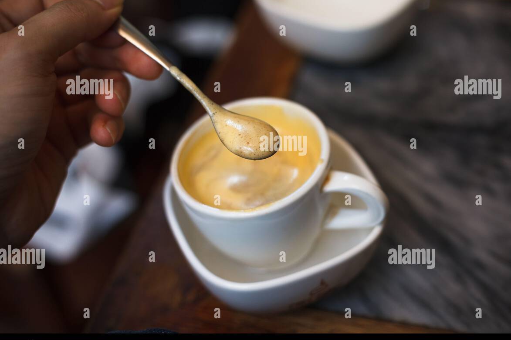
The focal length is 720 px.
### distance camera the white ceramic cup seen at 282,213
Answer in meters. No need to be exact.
0.33 m

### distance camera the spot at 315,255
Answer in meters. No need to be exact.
0.37 m

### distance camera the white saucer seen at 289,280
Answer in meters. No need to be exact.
0.33 m

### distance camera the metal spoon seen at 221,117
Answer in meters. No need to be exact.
0.36 m

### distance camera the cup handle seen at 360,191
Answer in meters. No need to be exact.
0.34 m

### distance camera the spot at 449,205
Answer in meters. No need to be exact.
0.42 m

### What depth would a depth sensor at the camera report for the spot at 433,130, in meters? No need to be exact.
0.46 m

